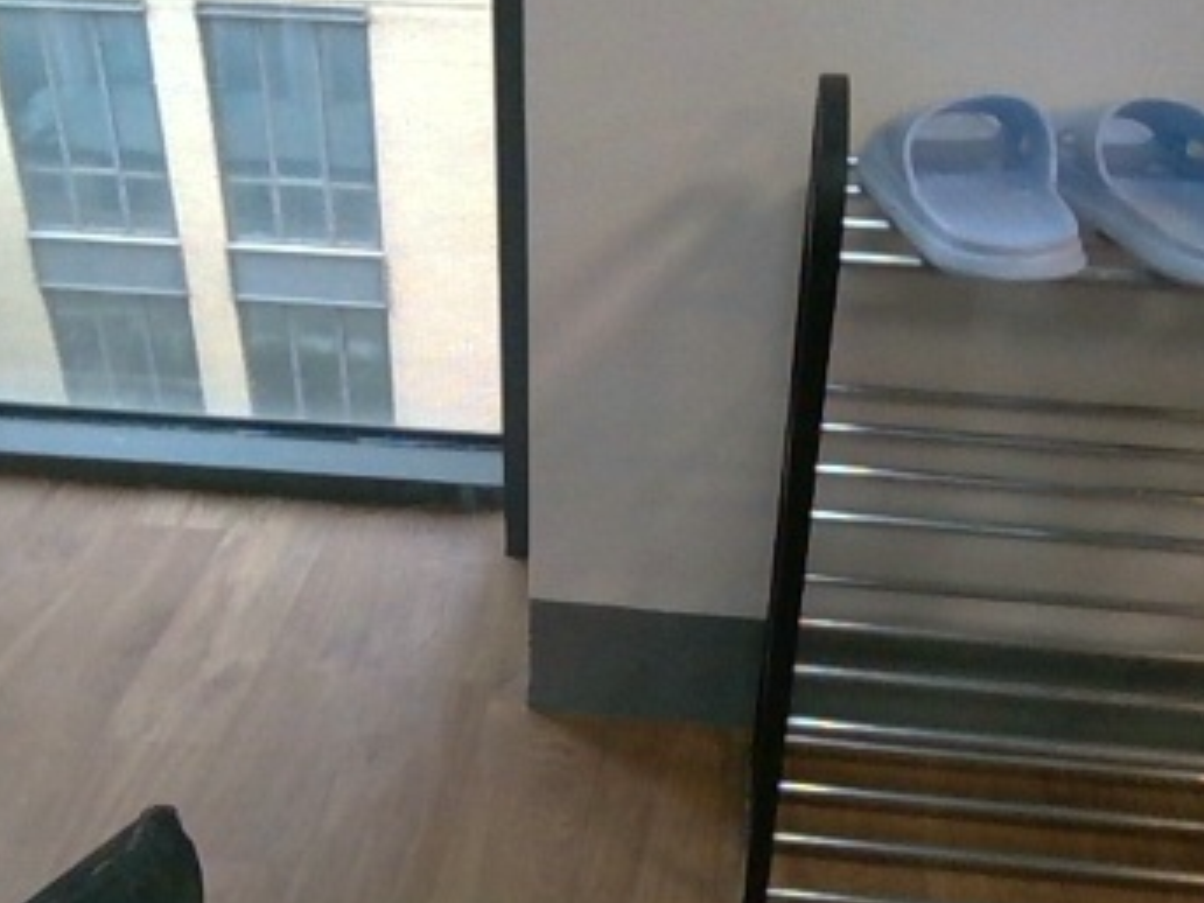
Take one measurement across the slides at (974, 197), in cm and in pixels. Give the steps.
Physical size ≈ 9.6 cm
Opposite edges: (887, 219), (1054, 177)
Size in pixels = sqrt((1054 - 887)^2 + (219 - 177)^2) = 172 px
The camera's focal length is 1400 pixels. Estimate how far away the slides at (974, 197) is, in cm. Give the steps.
Depth = focal length * physical size / size in pixels = 1400 * 9.6 / 172 = 78.1 cm
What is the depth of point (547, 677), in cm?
115.2
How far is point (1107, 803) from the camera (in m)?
1.06
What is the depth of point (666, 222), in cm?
91.5
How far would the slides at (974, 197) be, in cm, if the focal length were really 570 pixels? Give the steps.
Depth = focal length * physical size / size in pixels = 570 * 9.6 / 172 = 31.8 cm
